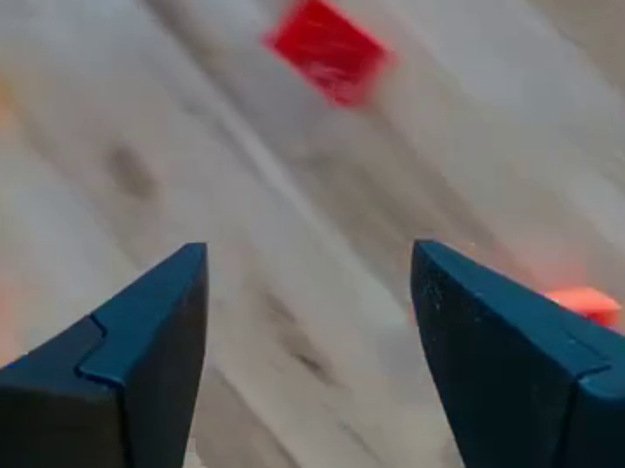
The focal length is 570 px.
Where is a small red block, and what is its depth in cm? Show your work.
Pixel: (329, 44)
Edges: (284, 16), (372, 85)
Size in pixels = √((372 − 284)² + (85 − 16)²) = 112 px
Actual size ≈ 5.1 cm
Depth = focal length × actual size / size in pixels = 570 × 5.1 / 112 = 26.0 cm
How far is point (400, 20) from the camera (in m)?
0.257
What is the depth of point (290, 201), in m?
0.272
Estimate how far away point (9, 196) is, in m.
0.311
